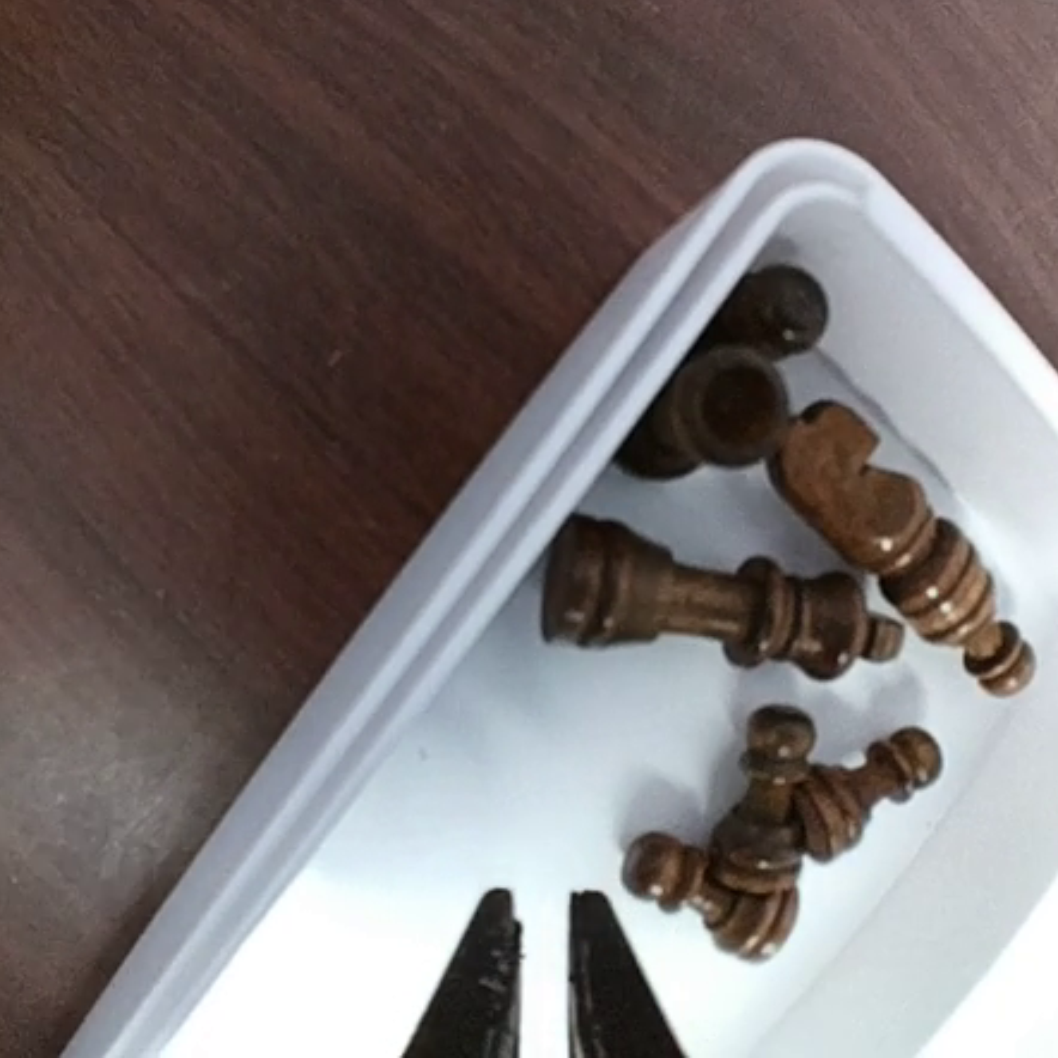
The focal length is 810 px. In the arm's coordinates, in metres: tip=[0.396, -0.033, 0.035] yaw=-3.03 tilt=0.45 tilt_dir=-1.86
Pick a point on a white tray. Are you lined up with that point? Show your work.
White tray: pixel (508, 776)
Going straight down, the gripper lands at: (518, 848)
Gap right in the image ≈ -0.002 m
Gap up in the image ≈ 0.012 m
Image right, in the arm's axes = (cos(yaw), sin(yaw)) = (cos(-3.03), sin(-3.03)) = (-0.994, -0.111)
Image up, in the arm's axes = (-sin(yaw), cos(yaw)) = (0.111, -0.994)
Move = gap right × image right + gap up × image up = -0.002 × (-0.994, -0.111) + 0.012 × (0.111, -0.994) = (0.003, -0.012) m
Goal = tip + move = (0.396, -0.033) + (0.003, -0.012) = (0.399, -0.045) m
Distance to move = √(0.003² + (-0.012)²) = 0.012 m
Lined up (within 0.02 m)? 0.012 < 0.02, so yes
